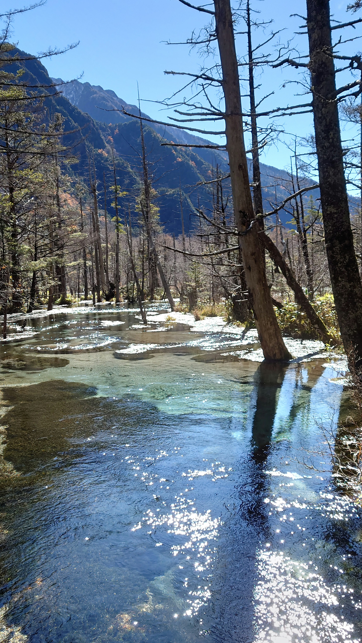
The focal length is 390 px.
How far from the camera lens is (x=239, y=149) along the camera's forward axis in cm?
704

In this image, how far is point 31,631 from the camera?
6.55 ft

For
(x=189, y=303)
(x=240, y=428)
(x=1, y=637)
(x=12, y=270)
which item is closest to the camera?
(x=1, y=637)

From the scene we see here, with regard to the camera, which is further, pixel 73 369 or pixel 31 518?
pixel 73 369

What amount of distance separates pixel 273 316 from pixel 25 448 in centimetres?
535

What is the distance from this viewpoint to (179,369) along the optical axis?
8383mm

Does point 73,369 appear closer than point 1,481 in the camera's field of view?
No

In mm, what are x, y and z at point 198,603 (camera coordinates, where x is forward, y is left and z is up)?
(2199, -98, -1629)

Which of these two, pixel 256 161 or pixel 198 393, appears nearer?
pixel 198 393

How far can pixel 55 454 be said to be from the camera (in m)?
4.27

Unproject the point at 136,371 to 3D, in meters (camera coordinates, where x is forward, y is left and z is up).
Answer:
(8.37, 0.97, -1.09)

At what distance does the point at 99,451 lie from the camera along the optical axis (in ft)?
14.4

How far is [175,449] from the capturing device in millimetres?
4418

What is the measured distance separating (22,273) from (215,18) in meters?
19.2

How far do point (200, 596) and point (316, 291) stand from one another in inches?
448

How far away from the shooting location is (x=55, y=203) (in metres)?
30.6

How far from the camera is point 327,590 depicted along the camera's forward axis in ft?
7.42

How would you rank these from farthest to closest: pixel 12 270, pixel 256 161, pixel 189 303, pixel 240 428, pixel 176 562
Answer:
pixel 189 303, pixel 12 270, pixel 256 161, pixel 240 428, pixel 176 562

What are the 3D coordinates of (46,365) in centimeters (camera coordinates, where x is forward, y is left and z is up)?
(919, 321, -106)

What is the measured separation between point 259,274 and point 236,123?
2.69 metres

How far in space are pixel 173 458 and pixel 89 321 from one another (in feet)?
54.4

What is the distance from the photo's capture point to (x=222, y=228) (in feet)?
21.4

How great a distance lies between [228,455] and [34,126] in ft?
103
